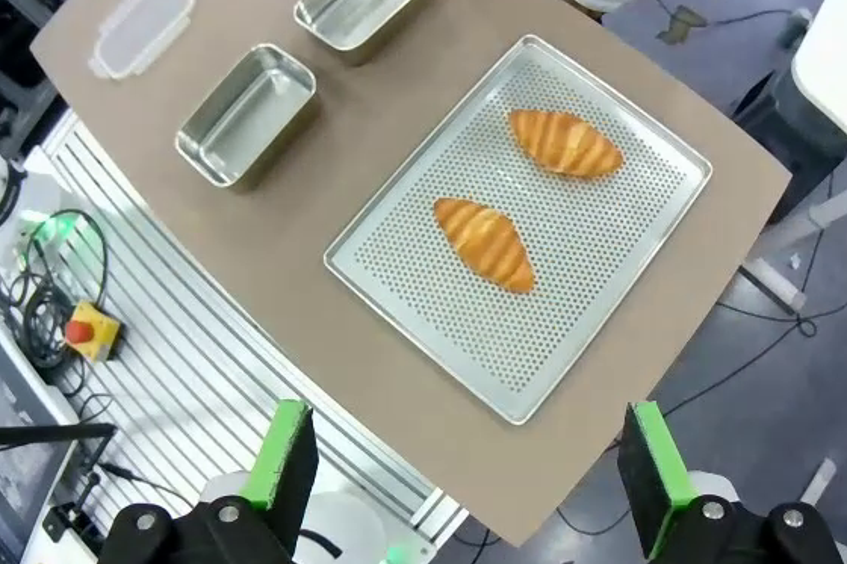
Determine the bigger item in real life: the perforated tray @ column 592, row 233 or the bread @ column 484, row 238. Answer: The perforated tray
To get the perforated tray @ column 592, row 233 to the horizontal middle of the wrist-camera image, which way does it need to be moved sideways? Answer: Left
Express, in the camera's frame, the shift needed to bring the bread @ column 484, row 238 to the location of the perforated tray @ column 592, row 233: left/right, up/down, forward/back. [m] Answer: 0.131 m to the right / 0.007 m up / 0.046 m forward
